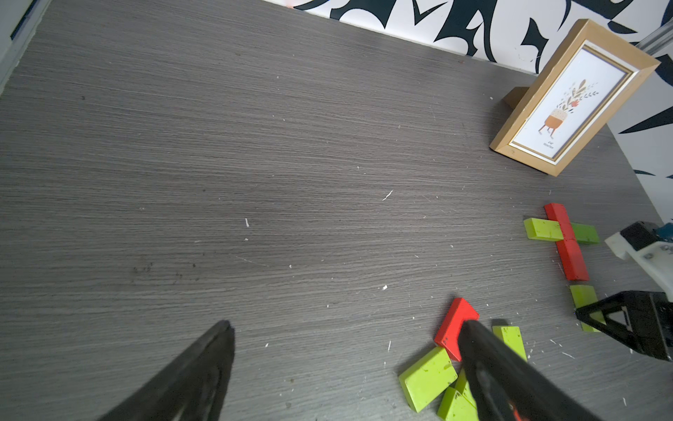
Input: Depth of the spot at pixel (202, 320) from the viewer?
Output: Maybe 22.2 centimetres.
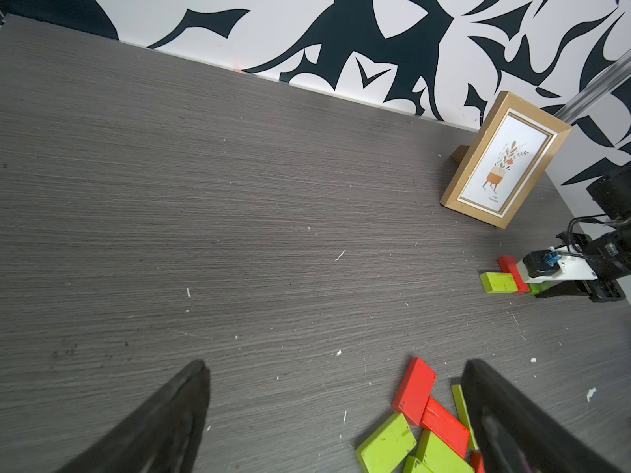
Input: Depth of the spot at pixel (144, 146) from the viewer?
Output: Maybe 35.8 centimetres.
